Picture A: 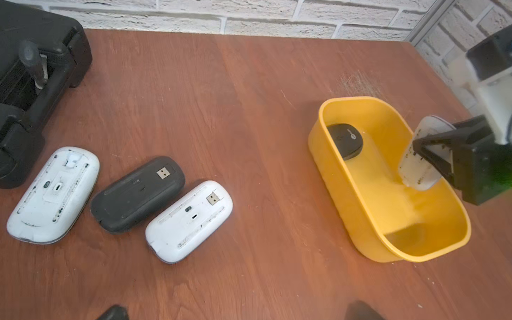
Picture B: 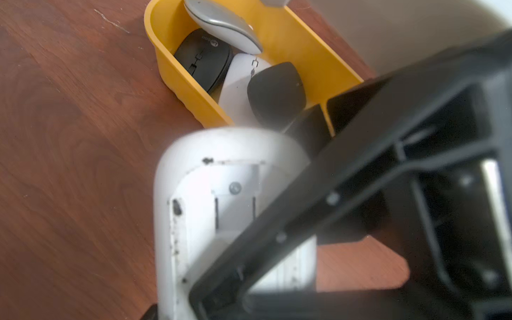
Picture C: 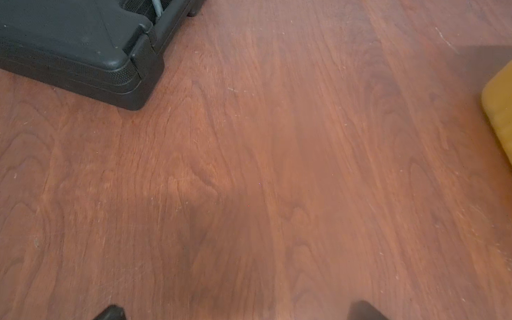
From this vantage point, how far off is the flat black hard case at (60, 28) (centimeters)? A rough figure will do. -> 22
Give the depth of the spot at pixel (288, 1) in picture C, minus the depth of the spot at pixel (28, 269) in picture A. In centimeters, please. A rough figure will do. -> 15
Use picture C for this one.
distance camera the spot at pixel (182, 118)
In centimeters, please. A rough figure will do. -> 26
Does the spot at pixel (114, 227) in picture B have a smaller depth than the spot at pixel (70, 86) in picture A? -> Yes
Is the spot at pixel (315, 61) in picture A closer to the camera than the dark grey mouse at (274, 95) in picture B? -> No
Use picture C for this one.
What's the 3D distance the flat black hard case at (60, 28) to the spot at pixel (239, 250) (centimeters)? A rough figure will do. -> 25
